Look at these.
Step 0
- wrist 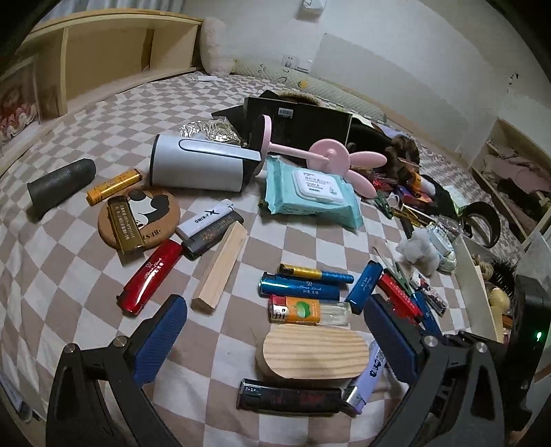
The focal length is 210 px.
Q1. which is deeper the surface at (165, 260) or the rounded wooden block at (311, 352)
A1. The surface at (165, 260).

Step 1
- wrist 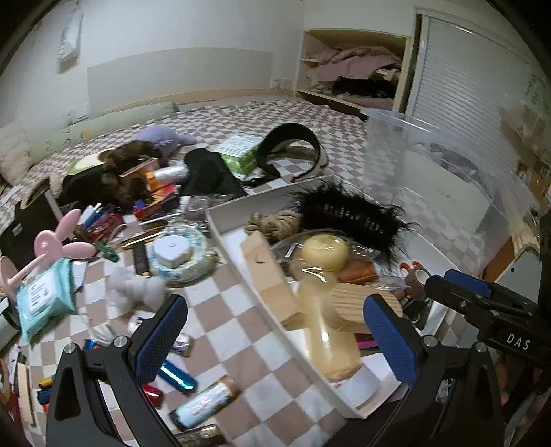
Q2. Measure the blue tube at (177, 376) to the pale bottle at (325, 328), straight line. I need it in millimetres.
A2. Approx. 157 millimeters.

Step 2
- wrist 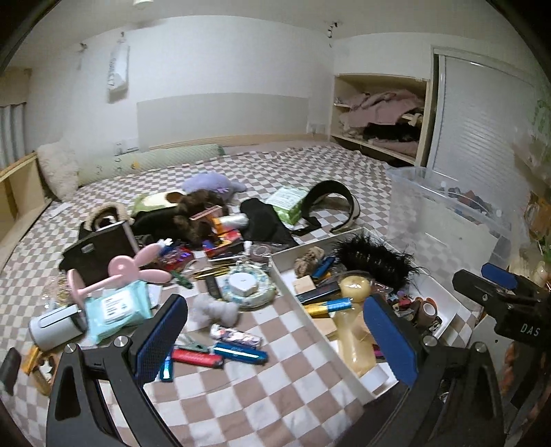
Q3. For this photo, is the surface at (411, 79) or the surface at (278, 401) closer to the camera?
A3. The surface at (278, 401).

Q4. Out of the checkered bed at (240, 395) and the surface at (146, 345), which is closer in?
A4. The surface at (146, 345).

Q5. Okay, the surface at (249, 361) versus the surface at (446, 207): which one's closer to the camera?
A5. The surface at (249, 361).

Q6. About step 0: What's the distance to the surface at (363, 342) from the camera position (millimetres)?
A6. Approx. 151 millimeters.

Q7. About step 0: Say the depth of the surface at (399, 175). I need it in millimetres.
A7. Approx. 399 millimeters.

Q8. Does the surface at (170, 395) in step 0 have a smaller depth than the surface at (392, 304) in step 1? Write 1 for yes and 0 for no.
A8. 1

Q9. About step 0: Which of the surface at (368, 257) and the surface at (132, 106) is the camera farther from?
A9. The surface at (132, 106).

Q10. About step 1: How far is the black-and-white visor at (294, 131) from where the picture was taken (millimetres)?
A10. Approx. 490 millimeters.

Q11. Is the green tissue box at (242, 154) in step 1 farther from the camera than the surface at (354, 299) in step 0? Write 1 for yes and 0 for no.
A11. 1

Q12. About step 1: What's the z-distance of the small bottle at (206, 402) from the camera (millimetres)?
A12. Approx. 145 millimeters.

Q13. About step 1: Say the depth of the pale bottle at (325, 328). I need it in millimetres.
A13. Approx. 190 millimeters.

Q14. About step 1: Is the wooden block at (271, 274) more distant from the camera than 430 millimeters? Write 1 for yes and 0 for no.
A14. 0

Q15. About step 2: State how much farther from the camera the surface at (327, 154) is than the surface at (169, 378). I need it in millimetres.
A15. Approx. 1015 millimeters.

